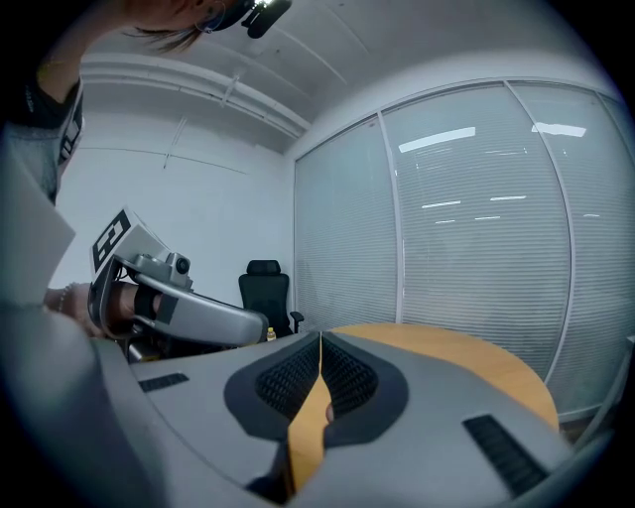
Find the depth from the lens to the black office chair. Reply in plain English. The black office chair appears at a camera distance of 1487 millimeters.
